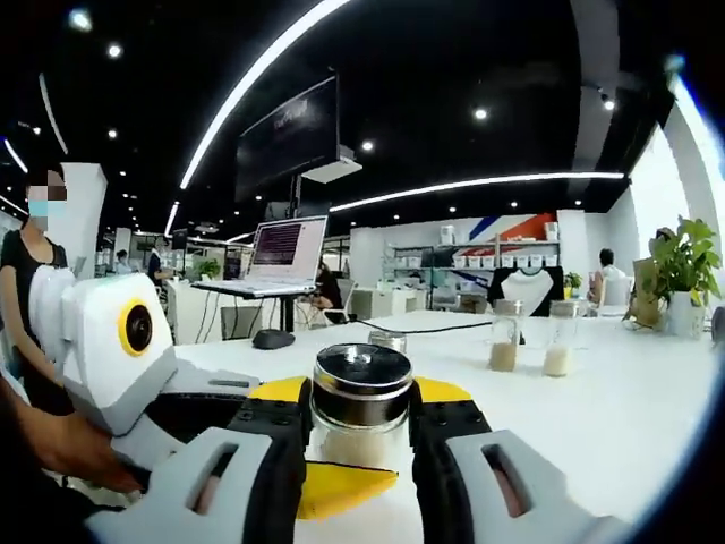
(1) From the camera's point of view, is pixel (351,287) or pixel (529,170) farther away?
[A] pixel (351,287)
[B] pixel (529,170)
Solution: [B]
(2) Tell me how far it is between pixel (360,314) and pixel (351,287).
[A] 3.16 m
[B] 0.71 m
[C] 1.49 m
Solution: [C]
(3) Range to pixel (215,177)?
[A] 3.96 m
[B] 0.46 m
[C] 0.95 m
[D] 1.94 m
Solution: [A]
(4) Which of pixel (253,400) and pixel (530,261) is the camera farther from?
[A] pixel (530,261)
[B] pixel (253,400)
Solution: [A]
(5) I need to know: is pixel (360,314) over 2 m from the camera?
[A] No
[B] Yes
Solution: [B]
